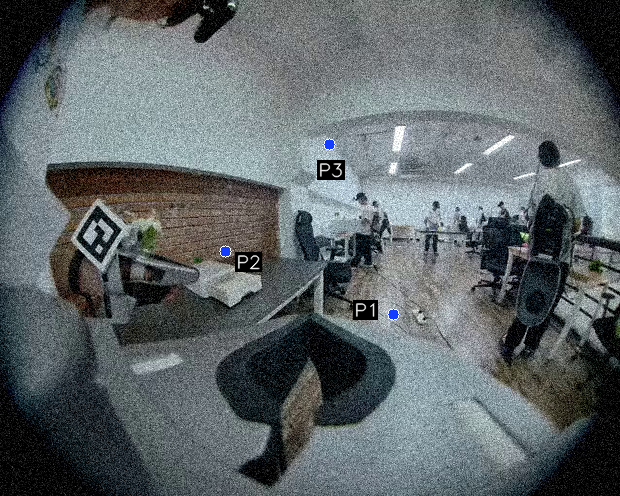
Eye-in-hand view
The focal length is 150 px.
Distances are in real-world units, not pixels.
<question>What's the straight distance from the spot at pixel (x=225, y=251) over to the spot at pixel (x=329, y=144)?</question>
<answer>about 118 in</answer>
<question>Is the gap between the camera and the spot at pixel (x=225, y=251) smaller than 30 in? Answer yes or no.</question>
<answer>no</answer>
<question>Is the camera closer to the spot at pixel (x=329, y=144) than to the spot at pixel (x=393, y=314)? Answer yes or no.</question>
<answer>no</answer>
